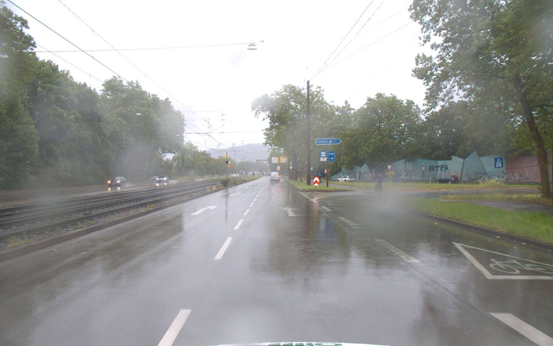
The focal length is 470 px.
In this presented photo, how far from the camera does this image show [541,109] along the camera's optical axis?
85.0ft

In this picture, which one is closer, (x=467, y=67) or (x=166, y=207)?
(x=166, y=207)

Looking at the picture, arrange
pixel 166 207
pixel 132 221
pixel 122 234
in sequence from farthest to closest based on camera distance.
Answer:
pixel 166 207, pixel 132 221, pixel 122 234

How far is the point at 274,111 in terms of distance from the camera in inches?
2497

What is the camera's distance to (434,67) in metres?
28.1

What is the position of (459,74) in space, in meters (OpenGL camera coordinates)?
(9.88, 5.07, -25.78)

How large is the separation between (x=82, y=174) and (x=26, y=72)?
91.2ft

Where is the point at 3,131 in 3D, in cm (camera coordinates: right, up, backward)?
(-2499, 334, -4181)

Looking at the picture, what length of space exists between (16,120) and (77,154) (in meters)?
15.0

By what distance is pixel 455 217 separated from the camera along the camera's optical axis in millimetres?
15827

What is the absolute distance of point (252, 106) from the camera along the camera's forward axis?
2469 inches

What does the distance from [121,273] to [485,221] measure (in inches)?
428

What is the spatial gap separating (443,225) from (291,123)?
4181 centimetres

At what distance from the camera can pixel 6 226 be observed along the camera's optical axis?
42.2 feet

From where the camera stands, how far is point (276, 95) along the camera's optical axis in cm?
5926

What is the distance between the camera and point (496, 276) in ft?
23.8

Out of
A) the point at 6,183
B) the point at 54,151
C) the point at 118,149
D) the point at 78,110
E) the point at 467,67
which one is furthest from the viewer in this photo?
the point at 118,149

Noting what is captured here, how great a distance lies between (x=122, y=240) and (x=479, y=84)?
22.6 metres

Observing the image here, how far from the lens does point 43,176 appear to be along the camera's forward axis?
5499cm

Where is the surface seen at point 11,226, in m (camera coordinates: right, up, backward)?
(-7.54, -1.50, -13.00)

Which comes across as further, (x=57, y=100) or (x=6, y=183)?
(x=57, y=100)

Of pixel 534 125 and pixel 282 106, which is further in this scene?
pixel 282 106

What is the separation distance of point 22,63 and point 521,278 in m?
42.8
